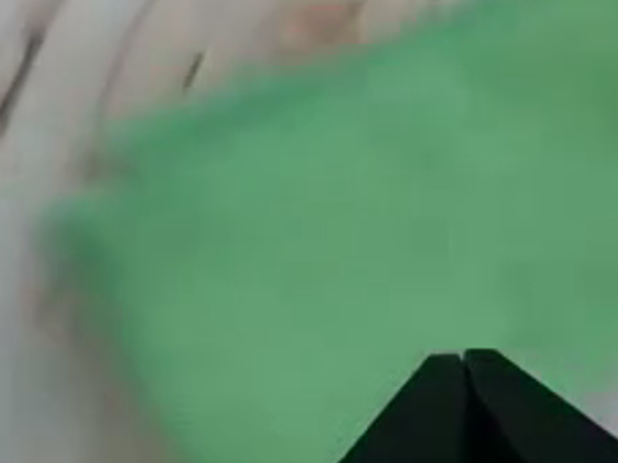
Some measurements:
[request] Not the pixel distance, the real one: how far is the point at 483,415 from the point at 31,358?
[reply] around 129 mm
[request] What is the distance between the camera and the point at 573,232?
[reply] around 292 mm
[request] Quick one: depth of the point at 28,235?
[reply] around 197 mm
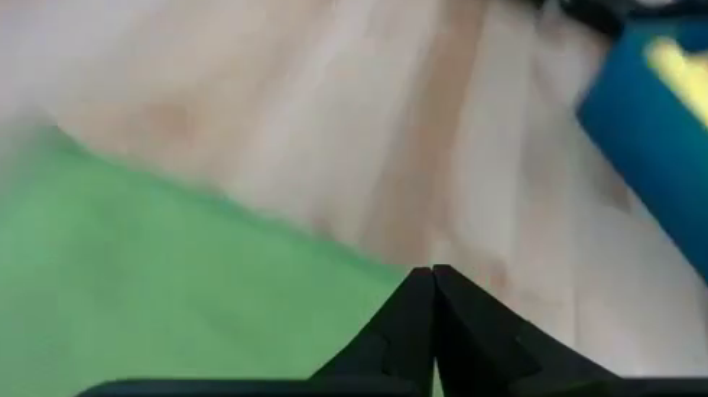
[request] Not the pixel distance, the real one: how far is the point at 587,223 from the point at 197,351?
[reply] around 239 mm
[request] What is the distance between the camera and the point at 64,55?
[reply] around 246 mm
[request] Quick one: depth of the point at 587,223?
[reply] around 289 mm
